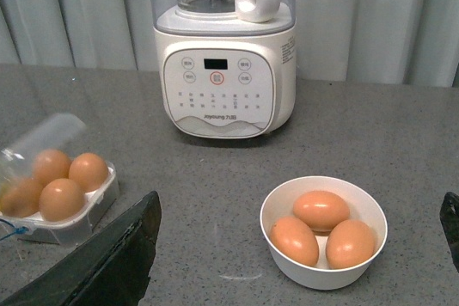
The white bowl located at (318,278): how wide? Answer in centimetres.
11.8 centimetres
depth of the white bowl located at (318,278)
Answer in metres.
0.291 metres
